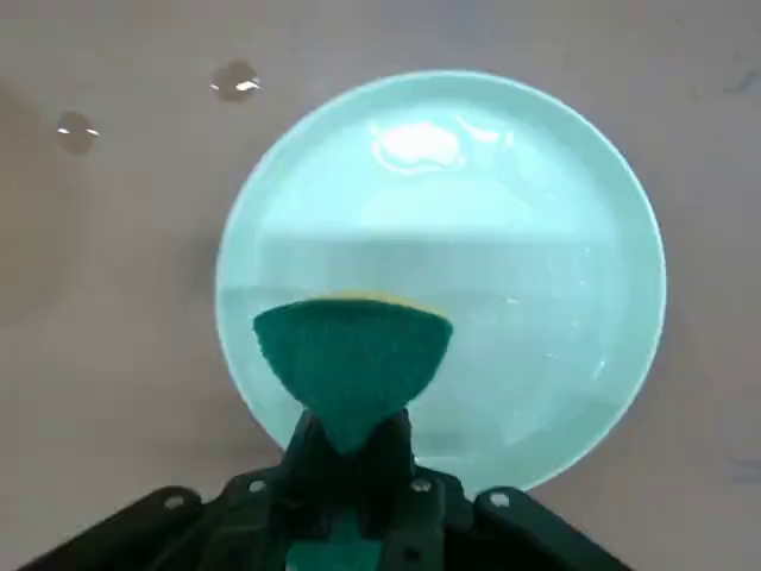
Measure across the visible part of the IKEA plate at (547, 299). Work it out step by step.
Actual size ≈ 18.0 cm
Edges: (227, 220), (661, 330)
Size in the image = √((661 - 227)² + (330 - 220)²) = 448 px
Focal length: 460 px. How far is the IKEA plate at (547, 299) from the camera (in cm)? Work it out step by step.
Distance from the camera = focal length × actual size / size in the image = 460 × 18.0 / 448 = 18.5 cm
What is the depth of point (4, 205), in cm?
20.2
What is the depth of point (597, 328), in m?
0.202
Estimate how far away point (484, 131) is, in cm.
18.8
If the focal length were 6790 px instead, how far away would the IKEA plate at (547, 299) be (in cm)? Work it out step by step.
Distance from the camera = focal length × actual size / size in the image = 6790 × 18.0 / 448 = 272.8 cm
